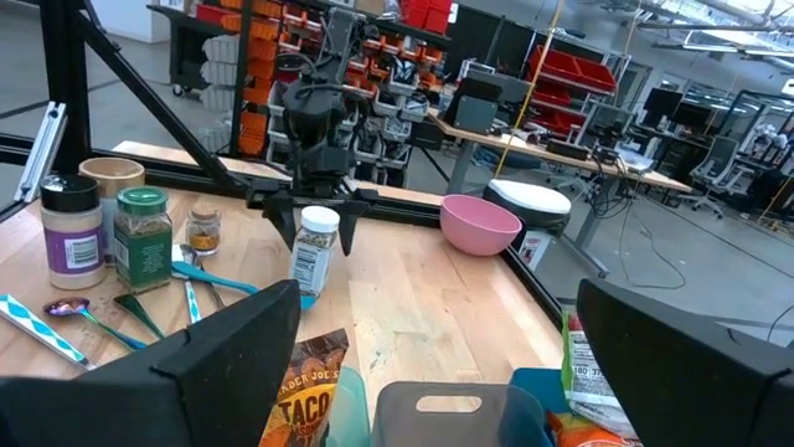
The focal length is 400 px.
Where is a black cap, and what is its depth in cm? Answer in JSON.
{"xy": [70, 191], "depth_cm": 37.3}
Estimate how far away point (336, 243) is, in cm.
64.5
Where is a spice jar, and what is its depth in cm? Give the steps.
Location: (202, 231)
Endpoints: (203, 204), (203, 255)
Span in the image = 255 - 204 = 51 px
Actual span: about 6.6 cm
Distance = focal length * actual span / span in the image = 400 * 6.6 / 51 = 51.8 cm
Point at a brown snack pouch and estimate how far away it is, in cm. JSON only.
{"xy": [295, 426], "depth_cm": 27.0}
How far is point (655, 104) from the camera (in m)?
5.047
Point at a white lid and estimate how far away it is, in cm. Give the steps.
Location: (318, 216)
Endpoints: (302, 219), (339, 219)
Span in the image = 339 - 302 = 37 px
Actual span: about 4.0 cm
Distance = focal length * actual span / span in the image = 400 * 4.0 / 37 = 43.2 cm
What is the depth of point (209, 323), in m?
0.077
